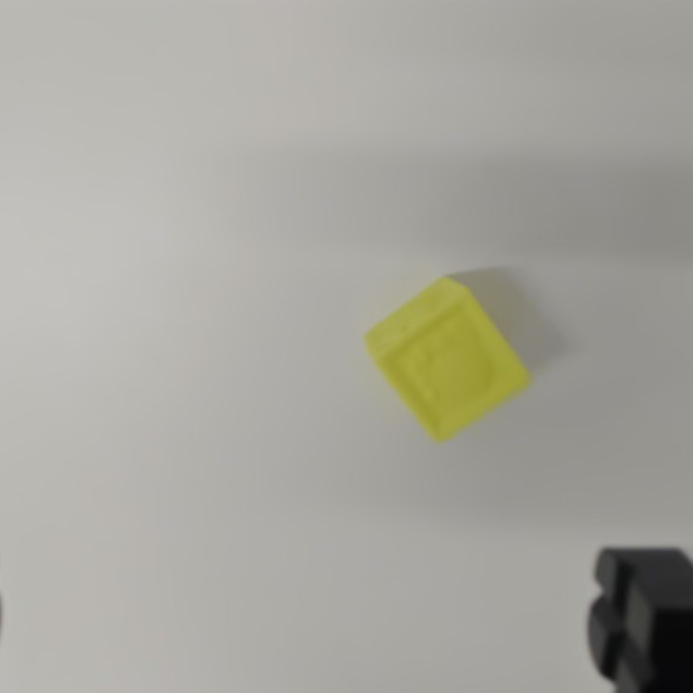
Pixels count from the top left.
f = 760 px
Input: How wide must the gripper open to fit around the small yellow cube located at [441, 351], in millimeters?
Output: The small yellow cube located at [441, 351] is roughly 54 millimeters across.
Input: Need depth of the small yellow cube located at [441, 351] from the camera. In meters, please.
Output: Measured from the camera, the small yellow cube located at [441, 351] is 0.354 meters away.
